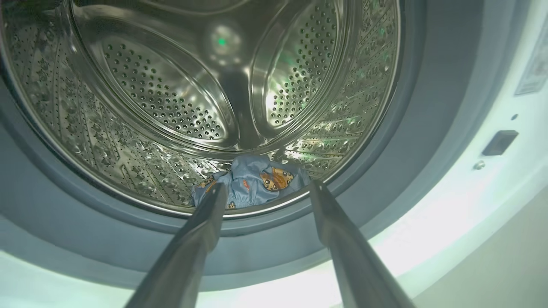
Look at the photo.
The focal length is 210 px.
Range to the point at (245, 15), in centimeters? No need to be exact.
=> 35
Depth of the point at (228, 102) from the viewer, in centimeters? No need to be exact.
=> 42
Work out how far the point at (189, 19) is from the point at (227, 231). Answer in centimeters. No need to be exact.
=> 33
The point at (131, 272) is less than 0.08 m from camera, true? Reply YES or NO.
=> NO
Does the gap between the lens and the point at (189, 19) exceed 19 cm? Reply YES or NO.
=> YES
